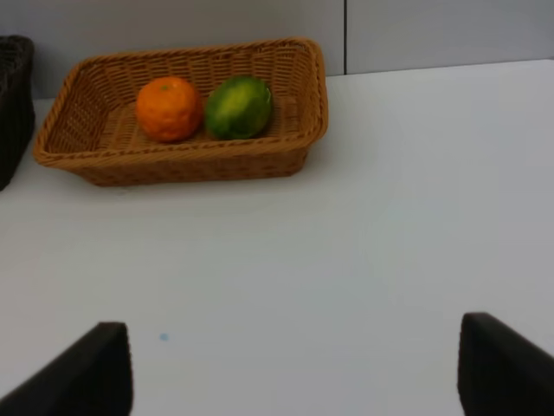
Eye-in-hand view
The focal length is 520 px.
1. How far does the camera sit from the tangerine near (169, 108)?
A. 117.5 centimetres
B. 255.8 centimetres
C. 54.0 centimetres
C. 54.0 centimetres
2. Check the photo: how much farther is pixel (528, 19) than pixel (376, 198)?
A. 17.8 centimetres
B. 34.6 centimetres
C. 9.2 centimetres
D. 67.2 centimetres
C. 9.2 centimetres
3. How much farther from the camera is pixel (23, 223) than pixel (530, 361)?
A. 21.6 centimetres
B. 44.8 centimetres
B. 44.8 centimetres
4. Is pixel (28, 395) nearer to the camera than pixel (469, 135), or the other way round?
A. pixel (28, 395)
B. pixel (469, 135)
A. pixel (28, 395)
5. What is the direct line distance between the tangerine near (169, 108) and pixel (376, 198)?
A. 23.0 centimetres
B. 10.6 centimetres
C. 2.3 centimetres
D. 4.9 centimetres
A. 23.0 centimetres
